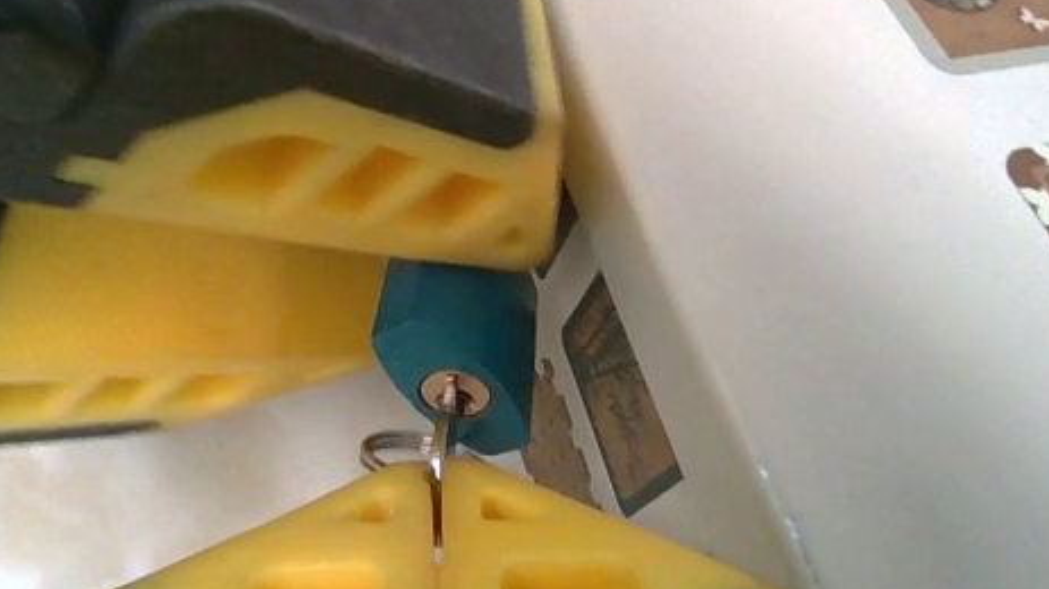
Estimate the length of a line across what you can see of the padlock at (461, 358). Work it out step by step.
Actual size ~ 1.9 cm
Edges: (375, 352), (533, 364)
Apparent size = sqrt((533 - 375)**2 + (364 - 352)**2) = 158 px
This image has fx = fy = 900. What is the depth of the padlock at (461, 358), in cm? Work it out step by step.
Depth = focal length * actual size / apparent size = 900 * 1.9 / 158 = 10.8 cm
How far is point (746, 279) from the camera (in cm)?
9.2
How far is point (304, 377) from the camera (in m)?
0.12
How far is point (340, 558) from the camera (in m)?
0.07
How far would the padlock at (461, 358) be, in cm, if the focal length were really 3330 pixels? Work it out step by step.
Depth = focal length * actual size / apparent size = 3330 * 1.9 / 158 = 40.0 cm
